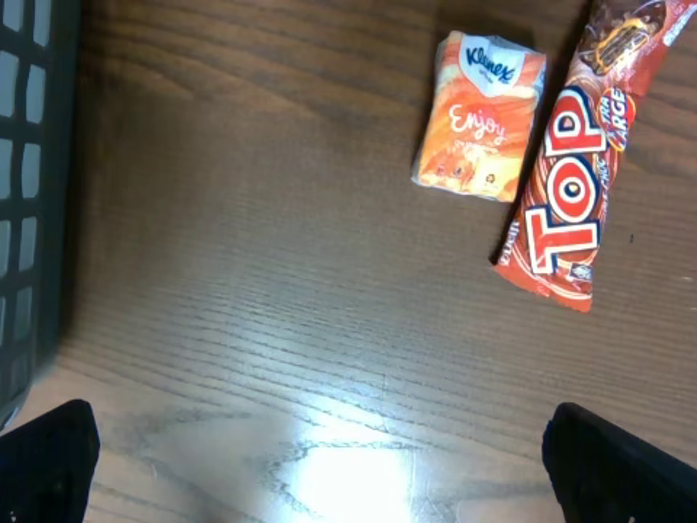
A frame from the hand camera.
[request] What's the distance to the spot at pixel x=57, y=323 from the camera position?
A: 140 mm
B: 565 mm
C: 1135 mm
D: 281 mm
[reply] D
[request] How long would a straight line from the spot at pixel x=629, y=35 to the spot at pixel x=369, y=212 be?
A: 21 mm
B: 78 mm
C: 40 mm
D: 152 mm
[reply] D
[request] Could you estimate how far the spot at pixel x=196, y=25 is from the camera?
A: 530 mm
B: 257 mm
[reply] B
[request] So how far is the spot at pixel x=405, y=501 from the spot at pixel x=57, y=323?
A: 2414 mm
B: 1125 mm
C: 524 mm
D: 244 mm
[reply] D
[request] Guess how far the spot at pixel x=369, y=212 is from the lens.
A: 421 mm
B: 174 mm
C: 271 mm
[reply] C
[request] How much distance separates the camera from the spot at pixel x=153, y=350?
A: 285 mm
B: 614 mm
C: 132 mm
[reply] A
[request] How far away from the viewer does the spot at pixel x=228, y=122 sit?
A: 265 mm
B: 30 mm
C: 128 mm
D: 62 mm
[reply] A
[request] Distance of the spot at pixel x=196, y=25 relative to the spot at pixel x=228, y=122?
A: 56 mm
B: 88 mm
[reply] A
